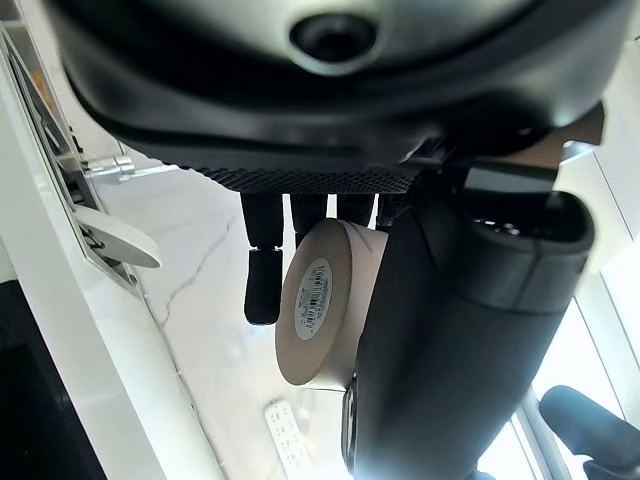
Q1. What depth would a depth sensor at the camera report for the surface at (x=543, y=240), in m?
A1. 0.050 m

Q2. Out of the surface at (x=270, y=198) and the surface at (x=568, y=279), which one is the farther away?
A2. the surface at (x=270, y=198)

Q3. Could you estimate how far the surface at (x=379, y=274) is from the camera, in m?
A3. 0.074 m

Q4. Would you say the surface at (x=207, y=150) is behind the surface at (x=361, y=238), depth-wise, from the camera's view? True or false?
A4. false

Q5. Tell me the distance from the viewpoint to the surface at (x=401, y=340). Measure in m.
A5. 0.063 m

